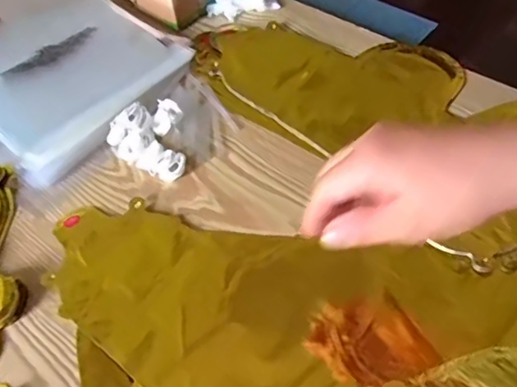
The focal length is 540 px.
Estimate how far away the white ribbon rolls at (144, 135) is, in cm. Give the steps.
Opposite edges: (165, 98), (165, 182)
Actual size ≈ 8.1 cm
Size in the image = 182 − 98 = 84 px
Distance = focal length × actual size ÷ size in the image = 540 × 8.1 ÷ 84 = 52.1 cm
